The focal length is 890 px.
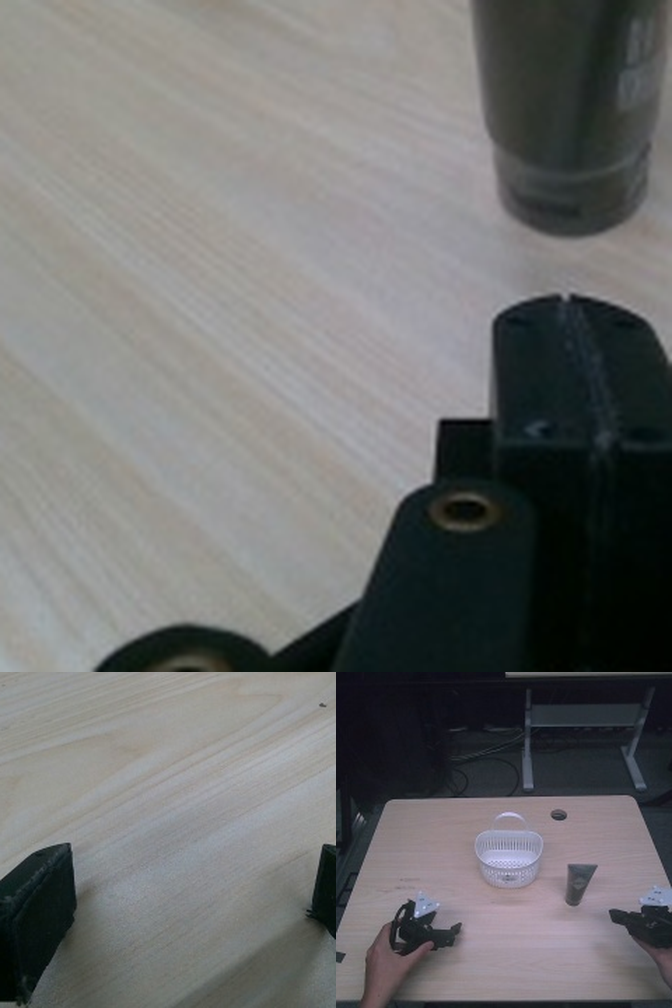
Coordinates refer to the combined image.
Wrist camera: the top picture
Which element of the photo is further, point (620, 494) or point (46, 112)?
point (46, 112)

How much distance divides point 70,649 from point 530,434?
134mm

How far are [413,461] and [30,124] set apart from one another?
0.159m

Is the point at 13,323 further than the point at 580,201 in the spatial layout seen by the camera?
Yes

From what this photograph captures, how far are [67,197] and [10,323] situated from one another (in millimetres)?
40

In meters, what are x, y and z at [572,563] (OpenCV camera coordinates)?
(0.021, 0.020, 0.078)

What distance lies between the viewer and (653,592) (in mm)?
76

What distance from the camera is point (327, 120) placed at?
0.242m

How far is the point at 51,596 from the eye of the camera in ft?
0.619

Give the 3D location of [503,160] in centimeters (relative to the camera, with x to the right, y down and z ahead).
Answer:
(3.8, -4.0, 19.7)

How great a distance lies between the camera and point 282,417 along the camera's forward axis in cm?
19.8

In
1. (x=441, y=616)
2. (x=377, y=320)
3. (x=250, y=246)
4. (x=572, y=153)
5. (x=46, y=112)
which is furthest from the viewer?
(x=46, y=112)

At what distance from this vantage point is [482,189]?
218 mm

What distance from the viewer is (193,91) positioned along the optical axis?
0.260 m

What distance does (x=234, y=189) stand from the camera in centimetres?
23.7

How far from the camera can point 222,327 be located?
0.702 feet

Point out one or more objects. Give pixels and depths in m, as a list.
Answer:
- dark squeeze tube [572,6]: 0.152 m

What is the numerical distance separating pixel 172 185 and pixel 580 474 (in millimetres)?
185
